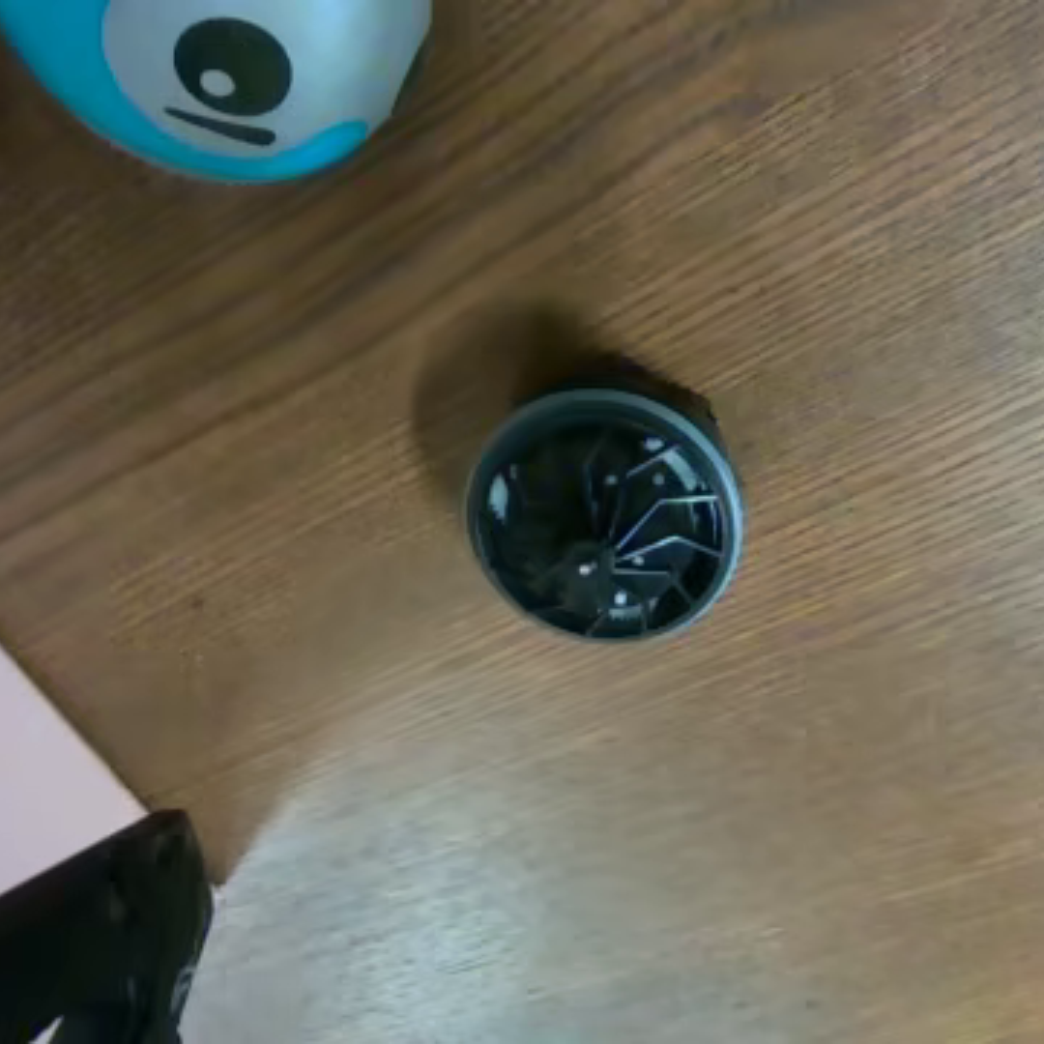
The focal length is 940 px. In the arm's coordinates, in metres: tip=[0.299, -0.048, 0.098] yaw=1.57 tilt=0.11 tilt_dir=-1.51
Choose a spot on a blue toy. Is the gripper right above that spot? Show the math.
Blue toy: pixel (239, 88)
Spot straight below the gripper: (712, 513)
Error right in the picture ≈ -0.062 m
Error up in the picture ≈ 0.071 m
Picture right, in the arm's axes = (cos(yaw), sin(yaw)) = (cos(1.57), sin(1.57)) = (0.001, 1.000)
Picture up, in the arm's axes = (-sin(yaw), cos(yaw)) = (-1.000, 0.001)
Move = error right × picture right + error up × picture up = -0.062 × (0.001, 1.000) + 0.071 × (-1.000, 0.001) = (-0.071, -0.062) m
Target = tip + move = (0.299, -0.048) + (-0.071, -0.062) = (0.228, -0.110) m
Distance to move = √((-0.071)² + (-0.062)²) = 0.094 m
Lined up (within 0.02 m)? 0.094 ≥ 0.02, so no
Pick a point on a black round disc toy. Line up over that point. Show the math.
Black round disc toy: pixel (604, 506)
Spot straight below the gripper: (712, 513)
Error right in the picture ≈ -0.020 m
Error up in the picture ≈ 0.002 m
Picture right, in the arm's axes = (cos(yaw), sin(yaw)) = (cos(1.57), sin(1.57)) = (0.001, 1.000)
Picture up, in the arm's axes = (-sin(yaw), cos(yaw)) = (-1.000, 0.001)
Move = error right × picture right + error up × picture up = -0.020 × (0.001, 1.000) + 0.002 × (-1.000, 0.001) = (-0.002, -0.020) m
Target = tip + move = (0.299, -0.048) + (-0.002, -0.020) = (0.297, -0.068) m
Distance to move = √((-0.002)² + (-0.020)²) = 0.02010 m
Lined up already (within 0.02 m)? 0.02010 ≥ 0.02, so no
